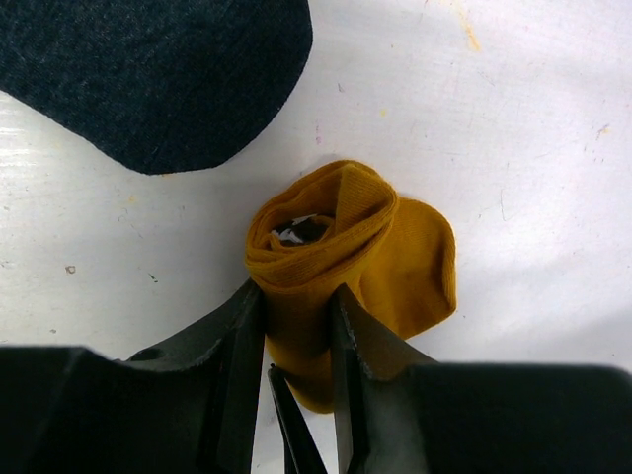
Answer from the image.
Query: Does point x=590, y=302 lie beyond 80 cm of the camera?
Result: No.
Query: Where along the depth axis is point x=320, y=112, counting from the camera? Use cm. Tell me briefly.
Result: Looking through the camera, point x=320, y=112 is about 14.7 cm away.
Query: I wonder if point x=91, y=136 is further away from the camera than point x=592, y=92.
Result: No.
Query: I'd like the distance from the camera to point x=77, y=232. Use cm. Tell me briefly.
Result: The z-distance from the camera to point x=77, y=232 is 12.1 cm.
